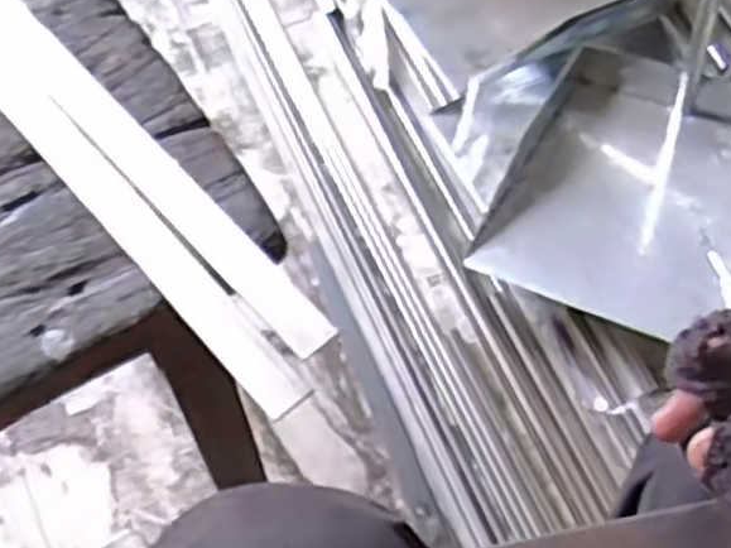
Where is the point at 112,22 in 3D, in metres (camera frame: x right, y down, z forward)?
(-0.156, -0.156, 0.578)

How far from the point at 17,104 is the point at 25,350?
155 mm

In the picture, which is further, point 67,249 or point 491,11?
point 491,11

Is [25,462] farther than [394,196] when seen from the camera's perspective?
No

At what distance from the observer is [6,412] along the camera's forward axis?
0.471 metres

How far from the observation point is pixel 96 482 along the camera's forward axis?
840 mm

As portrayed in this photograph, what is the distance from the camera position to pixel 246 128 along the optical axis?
1023 millimetres

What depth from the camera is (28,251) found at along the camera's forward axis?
503 millimetres

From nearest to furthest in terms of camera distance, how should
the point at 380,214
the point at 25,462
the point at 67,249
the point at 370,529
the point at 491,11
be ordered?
the point at 370,529, the point at 67,249, the point at 25,462, the point at 380,214, the point at 491,11

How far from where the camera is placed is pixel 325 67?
1.055m

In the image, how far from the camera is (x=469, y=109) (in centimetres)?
99.4

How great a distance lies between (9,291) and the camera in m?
0.492

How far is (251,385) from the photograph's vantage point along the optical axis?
474 millimetres

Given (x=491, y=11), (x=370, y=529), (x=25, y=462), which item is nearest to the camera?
(x=370, y=529)

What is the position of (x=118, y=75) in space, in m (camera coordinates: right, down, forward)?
(-0.148, -0.119, 0.560)

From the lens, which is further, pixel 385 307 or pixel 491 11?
pixel 491 11

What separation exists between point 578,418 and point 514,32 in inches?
19.06

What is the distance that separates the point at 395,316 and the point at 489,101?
0.290 m

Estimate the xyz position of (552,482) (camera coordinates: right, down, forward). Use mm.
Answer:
(168, 187, 839)

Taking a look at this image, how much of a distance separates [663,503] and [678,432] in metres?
0.048

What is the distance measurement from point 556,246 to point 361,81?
1.007ft

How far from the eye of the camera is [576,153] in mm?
1045

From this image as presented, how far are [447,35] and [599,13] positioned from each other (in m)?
0.174
